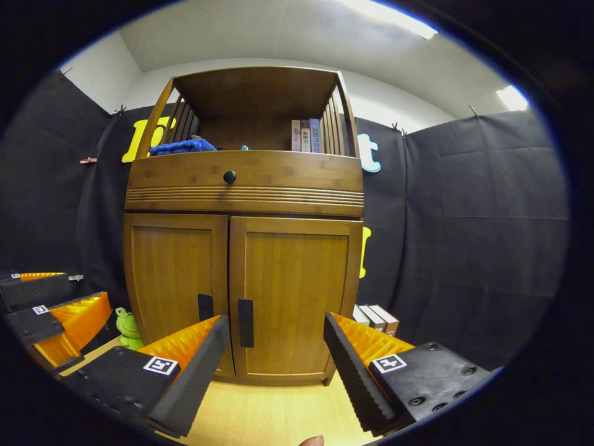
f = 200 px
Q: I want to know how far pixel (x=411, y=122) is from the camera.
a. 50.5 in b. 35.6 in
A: a. 50.5 in
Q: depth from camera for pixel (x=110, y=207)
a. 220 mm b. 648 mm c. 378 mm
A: b. 648 mm
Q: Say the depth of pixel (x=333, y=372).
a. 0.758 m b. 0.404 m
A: b. 0.404 m
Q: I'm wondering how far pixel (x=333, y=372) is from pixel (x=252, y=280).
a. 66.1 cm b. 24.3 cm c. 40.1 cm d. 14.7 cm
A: c. 40.1 cm
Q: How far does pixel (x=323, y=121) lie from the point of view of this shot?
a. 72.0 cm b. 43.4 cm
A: a. 72.0 cm
